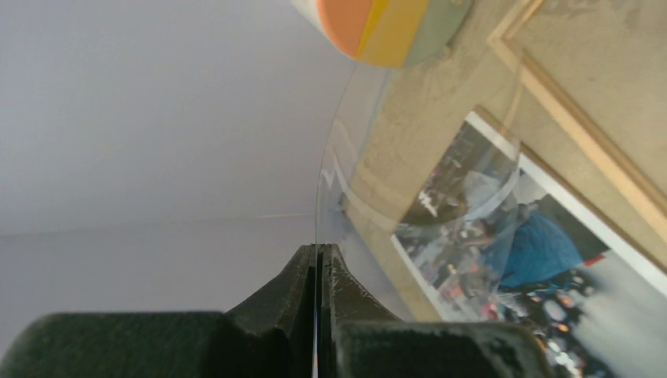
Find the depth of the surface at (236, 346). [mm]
38 mm
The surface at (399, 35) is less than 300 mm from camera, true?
no
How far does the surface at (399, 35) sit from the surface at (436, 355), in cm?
49.8 cm
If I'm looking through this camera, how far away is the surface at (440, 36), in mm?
496 mm
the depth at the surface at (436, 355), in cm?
3.1 cm
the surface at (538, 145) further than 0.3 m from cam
yes
